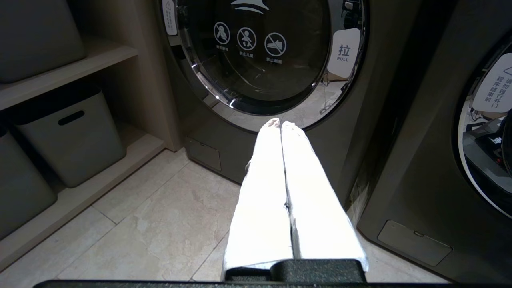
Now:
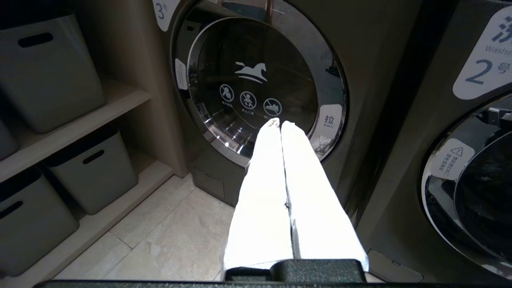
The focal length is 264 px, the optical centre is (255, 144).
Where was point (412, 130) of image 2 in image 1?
[450, 53]
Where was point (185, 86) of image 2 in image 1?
[175, 30]
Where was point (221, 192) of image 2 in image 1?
[218, 163]
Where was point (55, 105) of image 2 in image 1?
[20, 47]
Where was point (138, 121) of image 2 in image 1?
[126, 86]
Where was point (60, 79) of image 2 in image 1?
[24, 16]
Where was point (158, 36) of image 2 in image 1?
out of view
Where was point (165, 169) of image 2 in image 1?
[156, 142]
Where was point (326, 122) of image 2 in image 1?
[340, 54]
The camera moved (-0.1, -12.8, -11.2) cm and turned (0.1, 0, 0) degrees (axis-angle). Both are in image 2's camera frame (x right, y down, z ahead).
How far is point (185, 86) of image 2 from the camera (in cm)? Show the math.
Same point in image 1: (175, 30)
Lens distortion: small
With the camera's turn undone = (175, 30) rotated by (-0.1, 0, 0) degrees = (175, 31)
Disparity in y = 31 - 86 = -55 px
Pixels from centre = 31 - 144 = -113 px
Depth = (focal length × move down - pixels from centre × move ahead) / disparity = (264 × (-12.8) - (-113) × (-11.2)) / (-55) = (-3379.2 - 1265.6) / (-55) = -4644.8 / (-55) = 84.5 cm
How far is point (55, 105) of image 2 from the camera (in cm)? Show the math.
Same point in image 1: (20, 47)
Lens distortion: small
With the camera's turn undone = (20, 47) rotated by (-0.1, 0, 0) degrees = (20, 48)
Disparity in y = 48 - 105 = -57 px
Pixels from centre = 48 - 144 = -96 px
Depth = (focal length × move down - pixels from centre × move ahead) / disparity = (264 × (-12.8) - (-96) × (-11.2)) / (-57) = (-3379.2 - 1075.2) / (-57) = -4454.4 / (-57) = 78.1 cm
